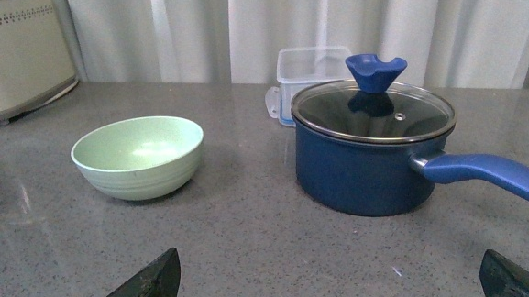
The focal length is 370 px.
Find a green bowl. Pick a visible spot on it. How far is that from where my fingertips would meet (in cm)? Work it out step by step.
Where the fingertips would meet: at (322, 258), depth ≈ 10.0 cm
Green bowl: at (141, 158), depth ≈ 43.2 cm
Forward = object depth - fingertip depth = 43.2 - 10.0 = 33.2 cm
Right of the fingertips ≈ -18.8 cm
Down from the fingertips ≈ -4.5 cm
Straight-line distance = √(forward² + right² + down²) = √(33.2² + (-18.8)² + (-4.5)²) = 38.4 cm
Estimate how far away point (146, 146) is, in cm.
43.9
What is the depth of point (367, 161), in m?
0.323
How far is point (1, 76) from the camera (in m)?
0.546
